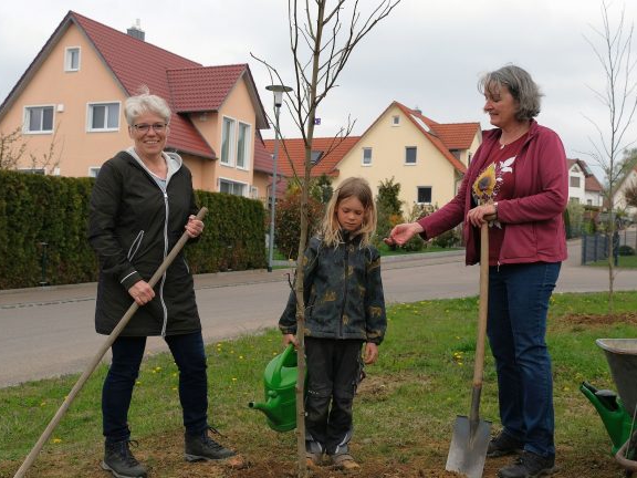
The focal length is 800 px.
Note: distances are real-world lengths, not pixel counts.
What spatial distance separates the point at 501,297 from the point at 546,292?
26cm

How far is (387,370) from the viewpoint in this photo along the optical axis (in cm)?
644

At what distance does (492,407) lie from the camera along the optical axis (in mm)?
5170

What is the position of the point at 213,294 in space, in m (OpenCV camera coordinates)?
(-1.97, 1.05, 15.20)

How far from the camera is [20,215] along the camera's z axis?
1485cm

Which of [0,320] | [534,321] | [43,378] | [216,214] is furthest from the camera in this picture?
[216,214]

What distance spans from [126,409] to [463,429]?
1.59m

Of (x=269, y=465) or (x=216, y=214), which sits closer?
(x=269, y=465)

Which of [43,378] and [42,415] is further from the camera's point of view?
[43,378]

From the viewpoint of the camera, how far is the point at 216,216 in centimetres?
2064

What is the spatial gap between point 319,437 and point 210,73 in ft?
89.4

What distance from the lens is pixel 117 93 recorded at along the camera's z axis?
91.3 feet

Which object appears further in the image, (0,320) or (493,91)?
(0,320)

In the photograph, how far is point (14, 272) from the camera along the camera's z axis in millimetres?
14850

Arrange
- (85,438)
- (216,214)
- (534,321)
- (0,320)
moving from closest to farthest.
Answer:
(534,321) < (85,438) < (0,320) < (216,214)

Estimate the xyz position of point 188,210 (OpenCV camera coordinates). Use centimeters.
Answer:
(-64, -14, 397)

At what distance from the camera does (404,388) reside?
5.71 metres

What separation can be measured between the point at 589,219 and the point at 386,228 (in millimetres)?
27685

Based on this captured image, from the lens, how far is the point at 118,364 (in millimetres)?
3783

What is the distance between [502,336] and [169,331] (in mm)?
1618

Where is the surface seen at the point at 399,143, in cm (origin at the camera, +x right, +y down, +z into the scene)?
(482, -567, 4719)

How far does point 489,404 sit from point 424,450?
1.27m

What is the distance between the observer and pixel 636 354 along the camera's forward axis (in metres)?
3.14
